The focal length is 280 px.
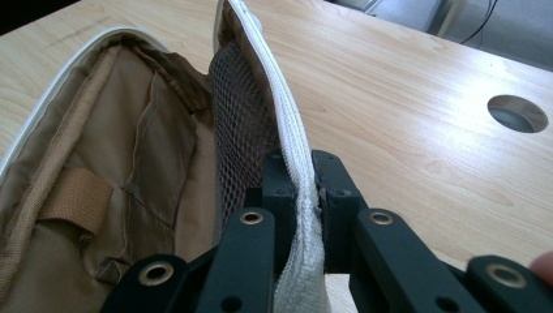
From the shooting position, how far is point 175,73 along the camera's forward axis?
216 mm

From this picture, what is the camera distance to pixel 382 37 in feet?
1.114

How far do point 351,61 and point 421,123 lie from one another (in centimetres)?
10.5

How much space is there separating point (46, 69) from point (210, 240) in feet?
0.946

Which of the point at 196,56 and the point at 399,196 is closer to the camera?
the point at 399,196

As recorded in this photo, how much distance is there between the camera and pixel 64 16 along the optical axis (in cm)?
38.4

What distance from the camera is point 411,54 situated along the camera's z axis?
0.319 m

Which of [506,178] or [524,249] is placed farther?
[506,178]

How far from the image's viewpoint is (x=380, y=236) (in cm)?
6.4

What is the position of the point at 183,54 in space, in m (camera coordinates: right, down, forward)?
(-0.107, -0.118, 0.327)

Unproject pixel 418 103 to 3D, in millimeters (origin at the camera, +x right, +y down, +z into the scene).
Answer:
(138, -51, 274)

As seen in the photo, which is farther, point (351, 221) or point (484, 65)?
point (484, 65)

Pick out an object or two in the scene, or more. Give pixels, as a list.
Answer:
- mesh pocket (240, 110)

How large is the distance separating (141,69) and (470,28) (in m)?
1.727

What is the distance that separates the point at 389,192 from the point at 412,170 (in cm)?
3.1

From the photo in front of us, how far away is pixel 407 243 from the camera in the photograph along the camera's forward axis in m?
0.061

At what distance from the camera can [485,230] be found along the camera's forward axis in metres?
0.199

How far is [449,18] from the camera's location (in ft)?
4.362
